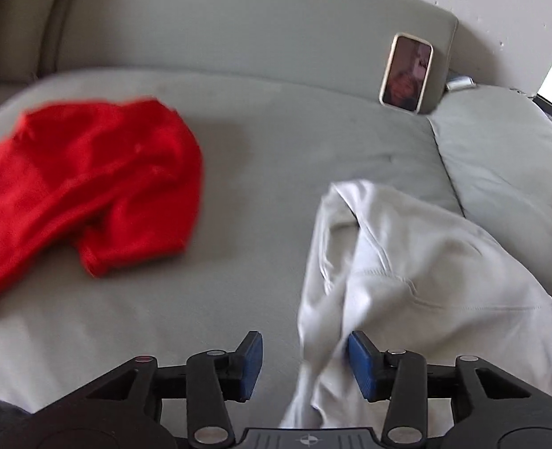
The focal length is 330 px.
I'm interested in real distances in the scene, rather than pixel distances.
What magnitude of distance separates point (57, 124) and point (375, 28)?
0.54m

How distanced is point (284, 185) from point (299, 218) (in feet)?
0.18

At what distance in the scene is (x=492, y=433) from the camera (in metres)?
0.05

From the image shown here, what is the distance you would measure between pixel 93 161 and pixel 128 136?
0.05m

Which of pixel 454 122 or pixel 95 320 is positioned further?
pixel 454 122

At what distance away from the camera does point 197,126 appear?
0.41 meters

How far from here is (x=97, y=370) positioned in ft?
0.54

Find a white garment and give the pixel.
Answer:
[431,285]

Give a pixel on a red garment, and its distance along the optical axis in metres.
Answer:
(84, 187), 0.254 metres

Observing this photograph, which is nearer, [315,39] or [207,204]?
[207,204]

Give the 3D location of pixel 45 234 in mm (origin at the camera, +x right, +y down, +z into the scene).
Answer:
(-178, 2, 211)

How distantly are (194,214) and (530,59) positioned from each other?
2.868ft

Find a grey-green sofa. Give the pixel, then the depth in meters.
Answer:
(262, 160), 0.370 meters

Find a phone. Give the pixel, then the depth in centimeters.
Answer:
(406, 73), 55.1 centimeters

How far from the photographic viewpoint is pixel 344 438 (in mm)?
55

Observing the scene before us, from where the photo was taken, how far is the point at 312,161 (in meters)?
0.39

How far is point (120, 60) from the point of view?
0.58 metres

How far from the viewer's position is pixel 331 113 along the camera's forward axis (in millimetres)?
501

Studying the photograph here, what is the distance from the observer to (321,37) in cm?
54.3

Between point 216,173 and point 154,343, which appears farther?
point 216,173

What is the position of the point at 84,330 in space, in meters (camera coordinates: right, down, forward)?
(-0.126, 0.064, 0.182)
